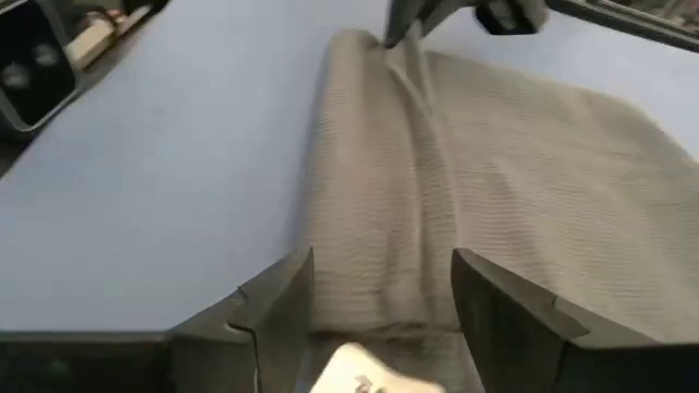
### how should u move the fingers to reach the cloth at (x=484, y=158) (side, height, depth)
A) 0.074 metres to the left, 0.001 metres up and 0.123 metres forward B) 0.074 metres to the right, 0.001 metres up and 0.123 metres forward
B

